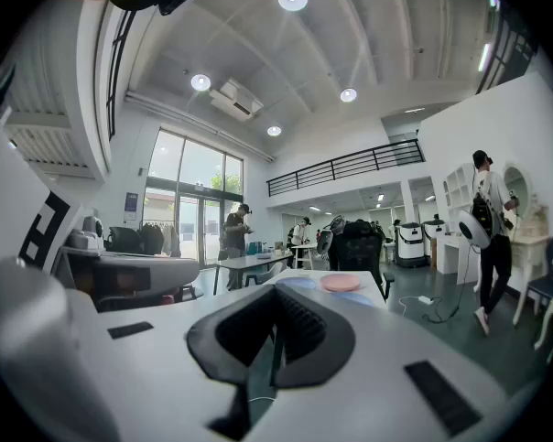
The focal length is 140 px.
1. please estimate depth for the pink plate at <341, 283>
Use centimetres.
About 77.1 cm.
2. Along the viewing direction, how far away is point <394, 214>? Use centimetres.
Point <394, 214> sits about 598.7 cm away.
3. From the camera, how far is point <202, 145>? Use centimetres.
About 428.8 cm.
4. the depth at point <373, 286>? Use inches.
Maybe 25.2 in.
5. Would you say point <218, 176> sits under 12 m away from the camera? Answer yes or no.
yes
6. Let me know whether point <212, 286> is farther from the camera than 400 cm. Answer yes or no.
no
